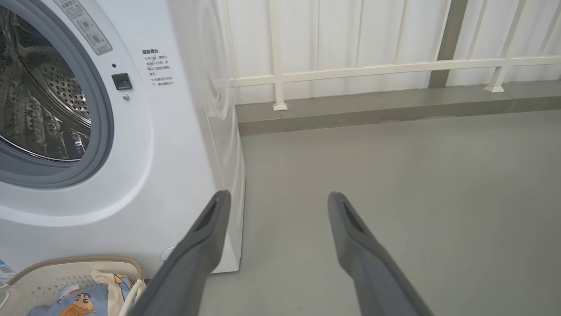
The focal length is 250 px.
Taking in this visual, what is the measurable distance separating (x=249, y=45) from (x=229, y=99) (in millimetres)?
541

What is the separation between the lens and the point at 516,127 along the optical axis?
3.376 feet

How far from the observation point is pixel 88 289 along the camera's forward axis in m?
0.424

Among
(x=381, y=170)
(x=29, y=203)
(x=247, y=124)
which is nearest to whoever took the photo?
(x=29, y=203)

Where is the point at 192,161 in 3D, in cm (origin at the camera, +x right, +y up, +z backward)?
(-14.0, -0.5, -38.9)

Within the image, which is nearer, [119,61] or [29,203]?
[119,61]

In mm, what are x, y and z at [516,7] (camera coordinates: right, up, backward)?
(982, 627, -1020)

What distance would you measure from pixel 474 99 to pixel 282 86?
2.862ft

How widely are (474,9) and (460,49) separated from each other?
17.0 centimetres

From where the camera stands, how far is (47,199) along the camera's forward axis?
43.3cm

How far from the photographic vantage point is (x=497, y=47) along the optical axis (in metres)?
1.108

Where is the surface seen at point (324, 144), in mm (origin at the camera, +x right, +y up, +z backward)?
(179, 54, -1037)

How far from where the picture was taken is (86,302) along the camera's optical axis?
0.404 meters

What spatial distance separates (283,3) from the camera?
1015 millimetres

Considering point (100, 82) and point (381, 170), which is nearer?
point (100, 82)

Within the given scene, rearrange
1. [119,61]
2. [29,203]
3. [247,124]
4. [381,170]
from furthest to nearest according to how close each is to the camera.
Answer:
[247,124] → [381,170] → [29,203] → [119,61]

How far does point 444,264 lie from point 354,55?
920 millimetres

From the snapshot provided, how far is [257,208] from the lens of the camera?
75.0 cm

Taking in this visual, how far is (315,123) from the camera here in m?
1.152

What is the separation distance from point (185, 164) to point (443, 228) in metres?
0.641

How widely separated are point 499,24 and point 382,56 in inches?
19.22

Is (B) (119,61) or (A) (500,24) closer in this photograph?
(B) (119,61)

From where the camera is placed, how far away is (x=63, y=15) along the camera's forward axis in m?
0.282
